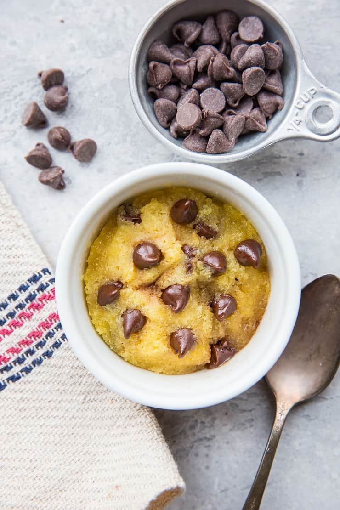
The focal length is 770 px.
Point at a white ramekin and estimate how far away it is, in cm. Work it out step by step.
Location: (200, 380)
Endpoints: (119, 178), (235, 394)
Apparent size = √((235 - 119)² + (394 - 178)²) = 245 px
Real size ≈ 8.9 cm
Distance = focal length · real size / apparent size = 770 · 8.9 / 245 = 28.0 cm
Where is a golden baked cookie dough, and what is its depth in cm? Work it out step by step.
Location: (172, 273)
Endpoints: (89, 314), (262, 244)
Apparent size = √((262 - 89)² + (314 - 244)²) = 187 px
Real size ≈ 6.9 cm
Distance = focal length · real size / apparent size = 770 · 6.9 / 187 = 28.4 cm
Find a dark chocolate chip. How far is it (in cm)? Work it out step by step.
Location: (133, 321)
Endpoints: (125, 338), (138, 310)
Apparent size = √((138 - 125)² + (338 - 310)²) = 31 px
Real size ≈ 1.1 cm
Distance = focal length · real size / apparent size = 770 · 1.1 / 31 = 27.3 cm
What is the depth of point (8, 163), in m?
0.340
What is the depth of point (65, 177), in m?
0.337
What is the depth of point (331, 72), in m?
0.337
